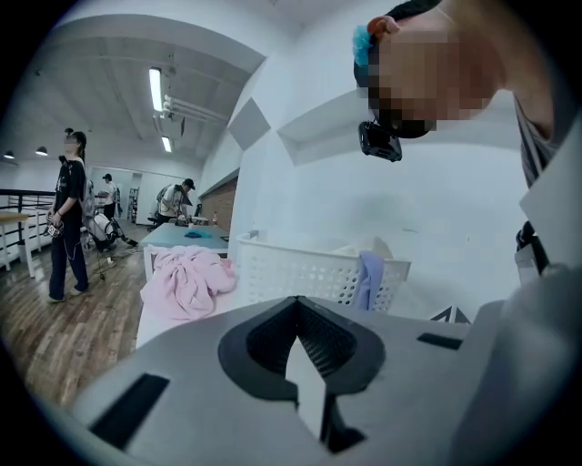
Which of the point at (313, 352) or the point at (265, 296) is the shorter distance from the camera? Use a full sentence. In the comparison between the point at (313, 352) and the point at (265, 296), the closer to the camera is the point at (313, 352).
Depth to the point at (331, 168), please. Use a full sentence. As far as I can tell, the point at (331, 168) is 565 millimetres from the camera.
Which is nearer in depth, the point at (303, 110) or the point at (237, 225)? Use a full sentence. Comparing how far the point at (303, 110) and the point at (237, 225) are from the camera, the nearer is the point at (303, 110).
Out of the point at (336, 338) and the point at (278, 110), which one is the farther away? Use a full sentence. Given the point at (336, 338) and the point at (278, 110), the farther one from the lens is the point at (278, 110).
